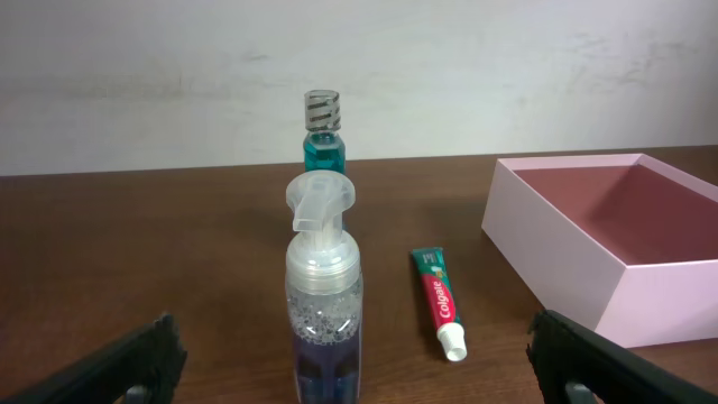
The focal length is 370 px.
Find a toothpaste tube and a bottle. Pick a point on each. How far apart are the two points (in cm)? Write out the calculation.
Toothpaste tube: at (427, 256), depth ≈ 37.6 cm
Bottle: at (325, 287), depth ≈ 17.8 cm
Difference across the image ≈ 8.8 cm
Depth difference = 37.6 - 17.8 = 19.8 cm
Straight-line distance = √(difference across the image² + depth difference²) = √(8.8² + 19.8²) = 21.7 cm
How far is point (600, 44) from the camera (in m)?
0.609
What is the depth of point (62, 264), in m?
0.378
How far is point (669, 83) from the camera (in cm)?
66.6
